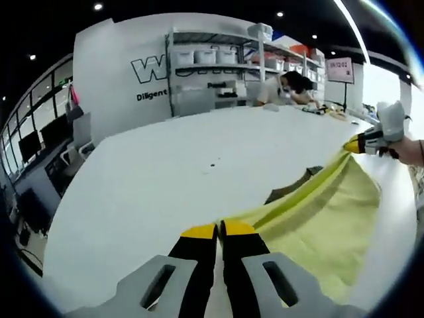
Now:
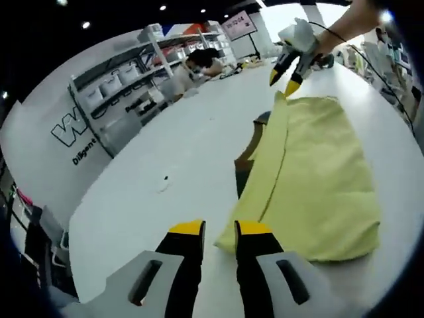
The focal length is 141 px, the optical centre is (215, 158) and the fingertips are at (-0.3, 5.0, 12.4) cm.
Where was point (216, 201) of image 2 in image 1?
[239, 209]
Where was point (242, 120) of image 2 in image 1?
[298, 161]
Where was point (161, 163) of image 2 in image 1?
[216, 150]
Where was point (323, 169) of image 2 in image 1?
[330, 243]
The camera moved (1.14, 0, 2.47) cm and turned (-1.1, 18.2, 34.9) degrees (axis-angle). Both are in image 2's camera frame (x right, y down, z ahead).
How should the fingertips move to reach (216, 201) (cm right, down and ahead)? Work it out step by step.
Same point in image 1: (239, 209)
Lens distortion: small
Corrected for the turn = (239, 209) rotated by (1.1, -18.2, -34.9) degrees = (220, 195)
Shift in y = 195 − 201 = -6 px, too small to triangulate
Estimated depth ≈ 19.2 cm
Right of the camera = (x − centre x) × depth / focal length = (216 − 215) × 19.2 / 141 = 0.1 cm
Down from the camera = (y − centre y) × depth / focal length = (201 − 158) × 19.2 / 141 = 5.9 cm
From the fingertips = (right, down, depth) − fingertips = (0.1, 5.9, 19.2) − (-0.3, 5.0, 12.4) = (0.4, 0.9, 6.8) cm
Would the fingertips close on that exact spot? no
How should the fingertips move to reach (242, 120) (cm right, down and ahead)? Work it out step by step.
Same point in image 1: (298, 161)
Lens distortion: too large to triangulate
Estimated depth ≈ 33.1 cm
Right of the camera ≈ 6.5 cm
Down from the camera ≈ -9.2 cm
From the fingertips = (right, down, depth) − fingertips = (6.5, -9.2, 33.1) − (-0.3, 5.0, 12.4) = (6.8, -14.2, 20.7) cm
Would the fingertips close on that exact spot? no
